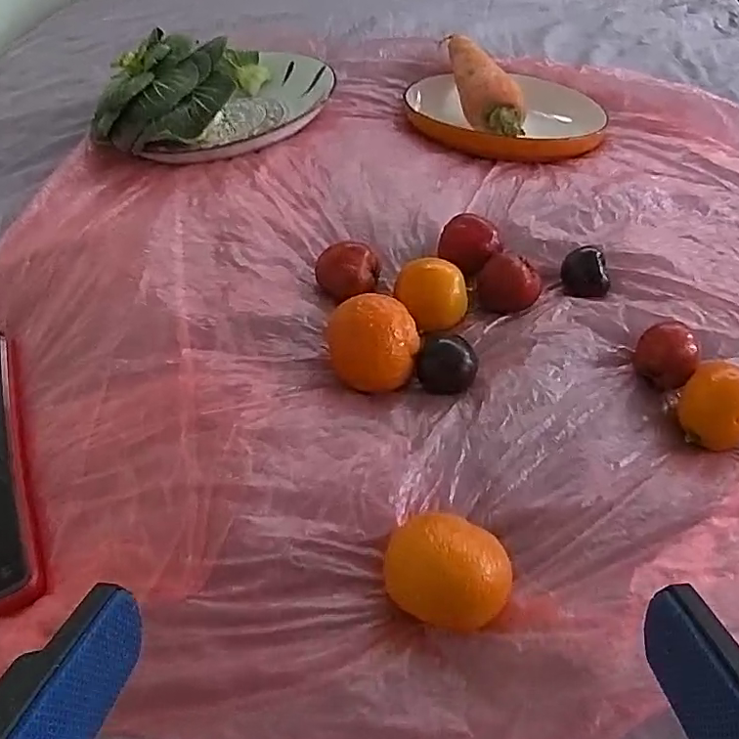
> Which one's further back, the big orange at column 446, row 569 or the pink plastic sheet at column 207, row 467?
pink plastic sheet
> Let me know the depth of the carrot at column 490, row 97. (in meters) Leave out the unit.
0.399
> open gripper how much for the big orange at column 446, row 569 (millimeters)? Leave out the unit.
45
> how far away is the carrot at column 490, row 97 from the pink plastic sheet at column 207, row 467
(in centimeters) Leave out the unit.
34.3
